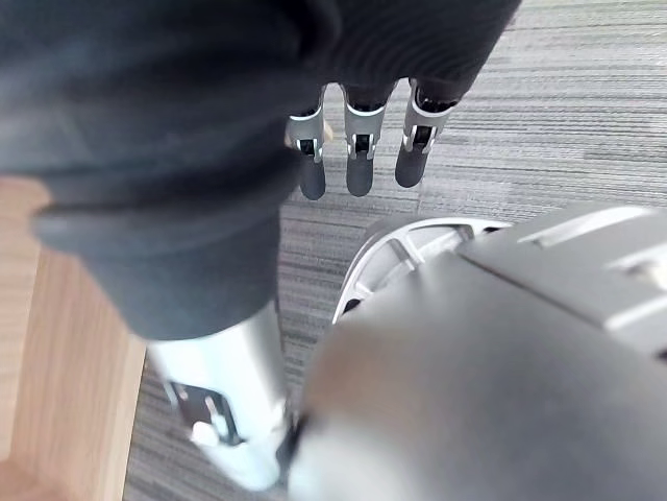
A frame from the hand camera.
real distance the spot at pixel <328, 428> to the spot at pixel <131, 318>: 4.9 centimeters
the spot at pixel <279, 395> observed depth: 6.4 centimeters
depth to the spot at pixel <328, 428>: 7.3 centimeters
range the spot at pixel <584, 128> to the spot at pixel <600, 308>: 56.7 centimeters
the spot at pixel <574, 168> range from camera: 49.4 centimeters
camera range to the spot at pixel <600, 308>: 8.8 centimeters
